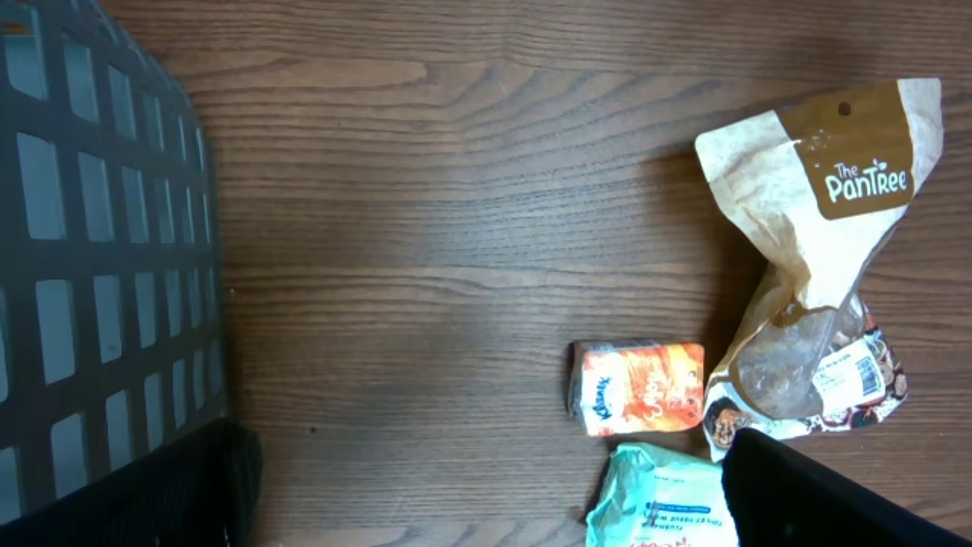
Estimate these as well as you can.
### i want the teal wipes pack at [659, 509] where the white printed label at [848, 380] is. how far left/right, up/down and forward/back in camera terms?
Right 4.8 in; up 3.0 in; forward 0.4 in.

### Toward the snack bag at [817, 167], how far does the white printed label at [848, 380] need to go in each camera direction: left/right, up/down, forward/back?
Left 2.2 in; up 4.7 in; back 2.2 in.

